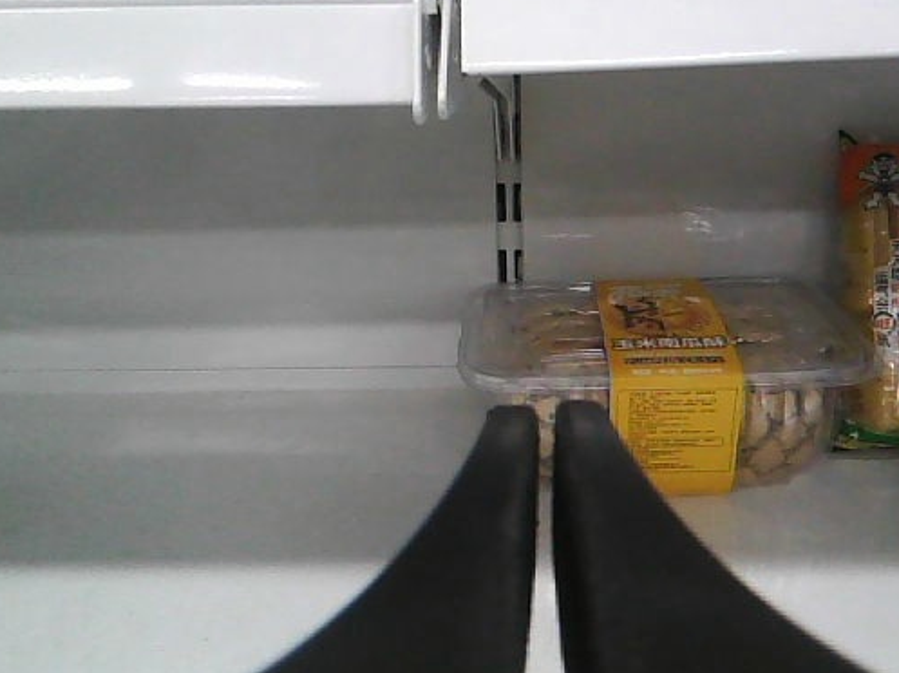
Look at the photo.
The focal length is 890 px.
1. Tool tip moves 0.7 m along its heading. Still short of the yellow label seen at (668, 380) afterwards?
no
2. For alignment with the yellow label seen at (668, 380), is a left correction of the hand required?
no
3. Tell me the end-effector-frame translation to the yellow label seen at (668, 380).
right by 0.074 m, then down by 0.176 m, then forward by 0.333 m
